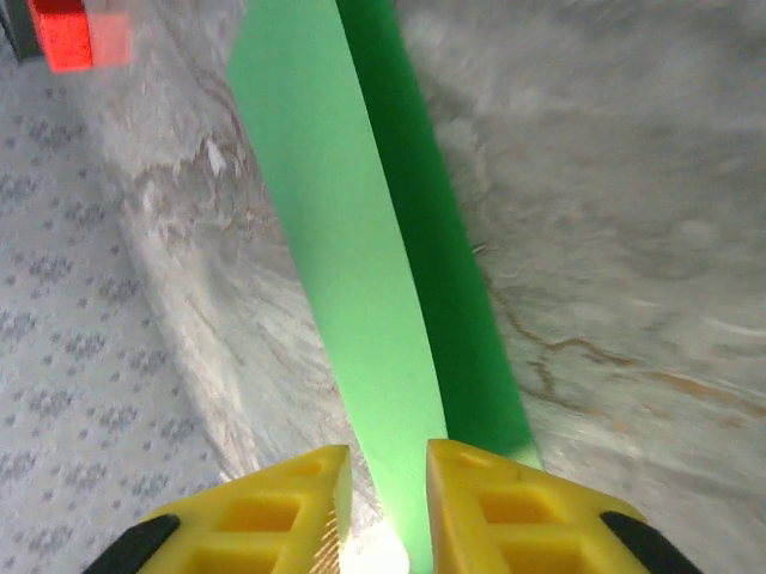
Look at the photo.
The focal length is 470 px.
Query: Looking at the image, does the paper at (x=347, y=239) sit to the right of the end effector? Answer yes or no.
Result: no
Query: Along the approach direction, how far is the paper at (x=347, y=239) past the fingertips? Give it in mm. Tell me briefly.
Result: 72 mm in the pointing direction.
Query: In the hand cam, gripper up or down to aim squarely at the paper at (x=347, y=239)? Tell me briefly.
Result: Should be up.
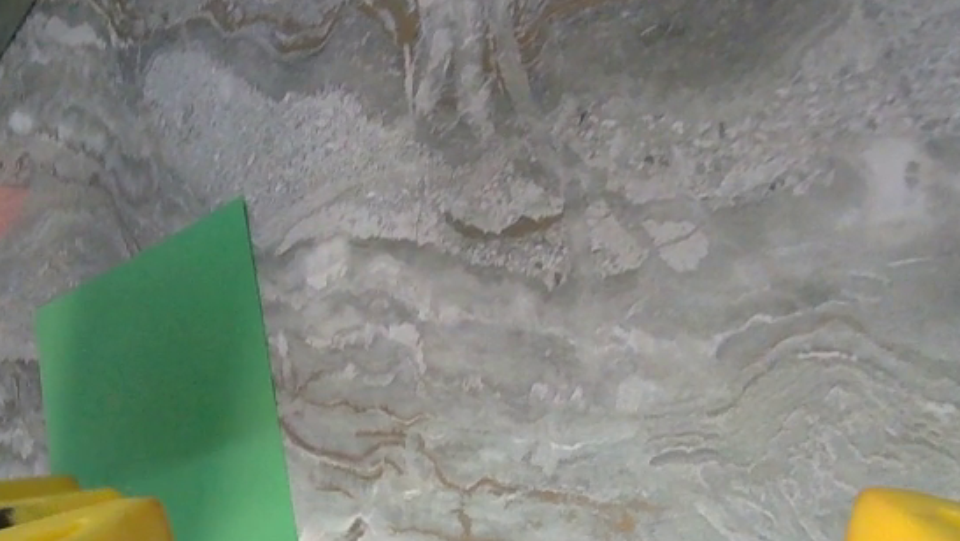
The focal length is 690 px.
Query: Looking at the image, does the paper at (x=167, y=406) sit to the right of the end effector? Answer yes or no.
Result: no
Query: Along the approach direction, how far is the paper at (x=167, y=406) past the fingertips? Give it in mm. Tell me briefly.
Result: 170 mm in the pointing direction.
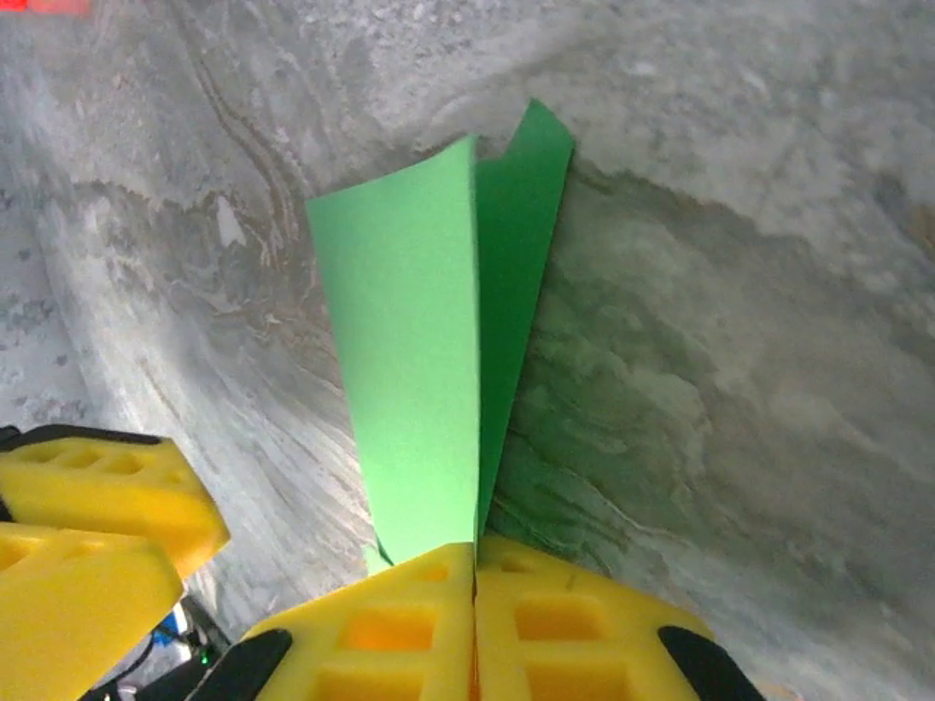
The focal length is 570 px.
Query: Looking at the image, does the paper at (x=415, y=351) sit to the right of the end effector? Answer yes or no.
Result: no
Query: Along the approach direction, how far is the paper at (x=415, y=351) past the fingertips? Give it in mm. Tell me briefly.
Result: 47 mm in the pointing direction.
